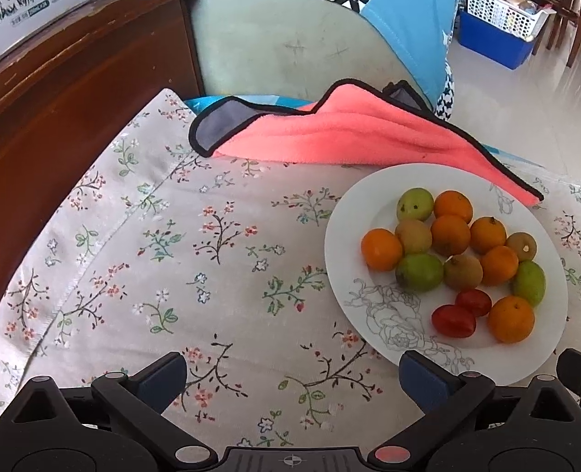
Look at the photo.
Who is nearer to the camera, pixel (292,189) or pixel (146,318)?

Pixel (146,318).

The white plate @ (342,254): less than 400 mm from camera? If something is missing from the image, reply "null".

Yes

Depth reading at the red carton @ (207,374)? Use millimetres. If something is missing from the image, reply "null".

null

Pixel (245,375) is how far from the camera? Use millimetres.

Maybe 199 mm.

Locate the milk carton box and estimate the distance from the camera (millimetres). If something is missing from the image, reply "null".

null

